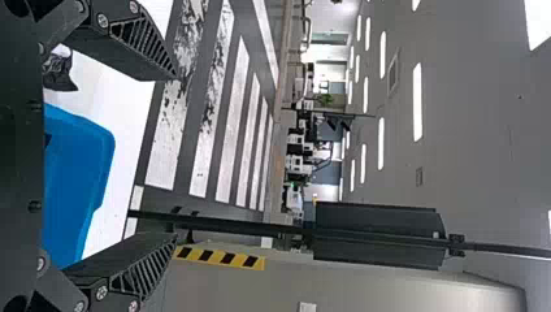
The camera is separated from the spot at (406, 85) by 5.3 m.
From the camera's viewpoint, the closer of the spot at (222, 208) and the spot at (504, 17) is the spot at (504, 17).
From the lens, the spot at (133, 118) is about 0.6 m away.
Of the two, the spot at (428, 65) and the spot at (173, 167), the one nearest the camera is the spot at (173, 167).
Looking through the camera, the spot at (211, 255) is about 2.3 m away.
The estimated distance from the spot at (133, 118) to the spot at (428, 65) is 4.7 m.
